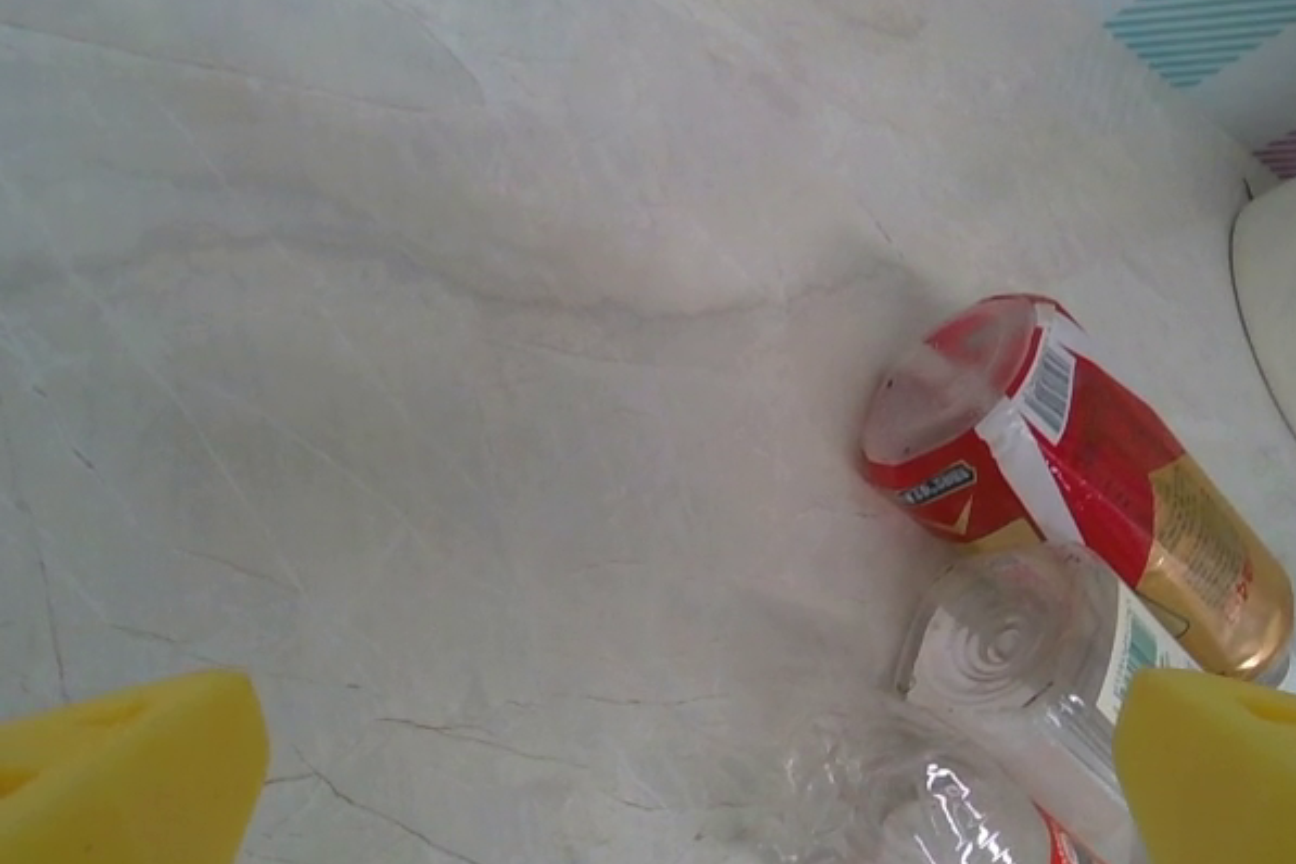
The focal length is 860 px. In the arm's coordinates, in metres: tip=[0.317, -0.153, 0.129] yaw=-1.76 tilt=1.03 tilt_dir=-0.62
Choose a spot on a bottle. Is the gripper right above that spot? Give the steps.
Bottle: pixel (1006, 439)
Where the gripper would land: (384, 754)
Gap right in the picture ~ 0.137 m
Gap up in the picture ~ 0.078 m
Picture right, in the arm's axes = (cos(yaw), sin(yaw)) = (cos(-1.76), sin(-1.76)) = (-0.188, -0.982)
Picture up, in the arm's axes = (-sin(yaw), cos(yaw)) = (0.982, -0.188)
Move = gap right * picture right + gap up * picture up = 0.137 * (-0.188, -0.982) + 0.078 * (0.982, -0.188) = (0.051, -0.149) m
New position = tip + move = (0.317, -0.153) + (0.051, -0.149) = (0.368, -0.302) m
Length of the move = sqrt(0.051**2 + (-0.149)**2) = 0.157 m
Lined up (within 0.02 m)? 0.157 >= 0.02, so no
